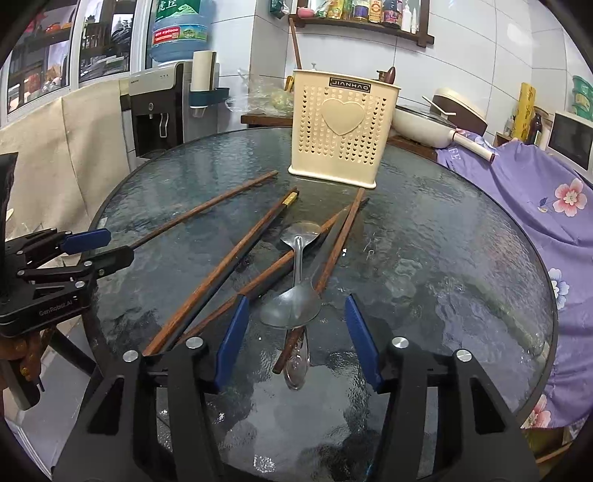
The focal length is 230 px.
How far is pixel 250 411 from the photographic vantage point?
0.307 ft

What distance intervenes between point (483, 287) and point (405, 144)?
69.5 cm

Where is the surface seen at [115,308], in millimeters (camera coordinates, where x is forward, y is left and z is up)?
(127, 137, -53)

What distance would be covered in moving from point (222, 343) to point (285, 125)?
0.886m

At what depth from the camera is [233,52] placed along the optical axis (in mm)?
716

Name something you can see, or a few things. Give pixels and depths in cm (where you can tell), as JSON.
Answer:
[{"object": "cream perforated utensil holder", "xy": [343, 131], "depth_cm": 27.9}, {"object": "single brown chopstick", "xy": [207, 205], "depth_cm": 24.4}, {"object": "round glass table", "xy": [444, 241]}]

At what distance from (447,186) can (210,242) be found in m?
0.465

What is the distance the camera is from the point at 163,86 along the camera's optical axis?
60.7 cm

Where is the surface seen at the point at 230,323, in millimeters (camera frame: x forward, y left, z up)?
(90, 28, -36)

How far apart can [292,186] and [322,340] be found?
0.715ft

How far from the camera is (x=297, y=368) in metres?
0.117

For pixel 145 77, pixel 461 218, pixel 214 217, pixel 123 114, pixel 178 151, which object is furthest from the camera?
pixel 123 114

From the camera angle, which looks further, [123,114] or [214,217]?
[123,114]

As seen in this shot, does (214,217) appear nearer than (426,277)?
No

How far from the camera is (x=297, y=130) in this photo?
0.961 ft

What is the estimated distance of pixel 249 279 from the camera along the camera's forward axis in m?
0.168

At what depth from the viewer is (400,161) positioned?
18.99 inches

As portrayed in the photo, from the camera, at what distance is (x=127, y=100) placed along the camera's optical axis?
0.666 m
